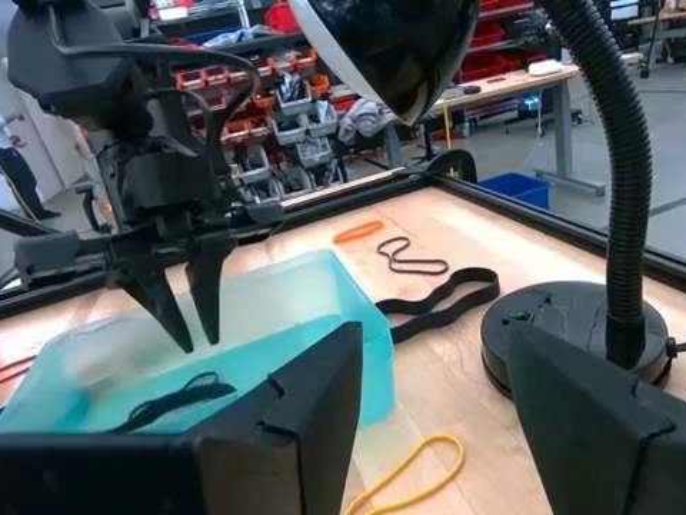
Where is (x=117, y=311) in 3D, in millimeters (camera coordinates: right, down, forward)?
(-282, 68, 611)

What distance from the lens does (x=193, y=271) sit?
35.6cm

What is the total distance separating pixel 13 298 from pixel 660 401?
2.639ft

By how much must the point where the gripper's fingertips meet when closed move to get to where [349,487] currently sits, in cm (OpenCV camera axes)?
(-1.7, 11.6, 16.4)

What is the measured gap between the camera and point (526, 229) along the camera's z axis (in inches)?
21.19

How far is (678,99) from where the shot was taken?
4.50m

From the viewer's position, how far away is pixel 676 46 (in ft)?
18.30

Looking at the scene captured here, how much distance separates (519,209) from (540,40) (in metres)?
3.67

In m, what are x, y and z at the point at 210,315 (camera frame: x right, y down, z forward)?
(-0.097, 0.043, 0.354)

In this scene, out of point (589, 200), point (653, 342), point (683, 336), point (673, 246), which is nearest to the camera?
point (653, 342)

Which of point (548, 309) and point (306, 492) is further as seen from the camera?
point (548, 309)

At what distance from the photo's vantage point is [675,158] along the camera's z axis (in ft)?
9.94

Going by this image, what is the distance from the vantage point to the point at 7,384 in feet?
1.64

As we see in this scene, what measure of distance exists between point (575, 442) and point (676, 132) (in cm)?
453.1

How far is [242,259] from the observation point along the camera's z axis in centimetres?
67.4

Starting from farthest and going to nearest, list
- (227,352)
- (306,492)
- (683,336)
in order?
1. (227,352)
2. (683,336)
3. (306,492)

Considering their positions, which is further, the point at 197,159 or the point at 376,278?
the point at 376,278

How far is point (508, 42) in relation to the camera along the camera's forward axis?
13.368 ft

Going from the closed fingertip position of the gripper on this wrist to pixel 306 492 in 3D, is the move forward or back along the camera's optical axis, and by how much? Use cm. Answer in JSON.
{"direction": "back", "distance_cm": 4.4}

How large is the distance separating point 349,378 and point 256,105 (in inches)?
92.59

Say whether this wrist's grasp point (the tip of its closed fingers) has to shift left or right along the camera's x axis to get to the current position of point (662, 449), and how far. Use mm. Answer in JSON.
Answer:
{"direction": "right", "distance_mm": 17}

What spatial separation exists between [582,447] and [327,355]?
1.77 inches

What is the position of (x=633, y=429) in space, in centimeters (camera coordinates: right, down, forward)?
(3.8, 2.2, 5.6)

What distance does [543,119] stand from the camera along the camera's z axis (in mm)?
4275

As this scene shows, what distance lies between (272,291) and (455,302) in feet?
0.57

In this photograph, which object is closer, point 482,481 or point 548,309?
point 482,481

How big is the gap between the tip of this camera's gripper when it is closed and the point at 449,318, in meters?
0.30
